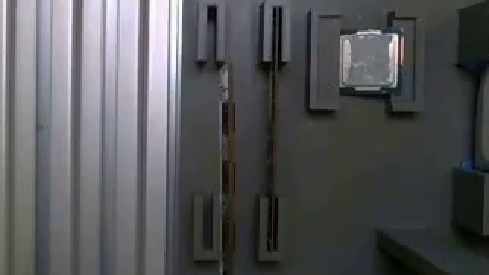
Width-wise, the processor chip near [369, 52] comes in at 3.2 cm.
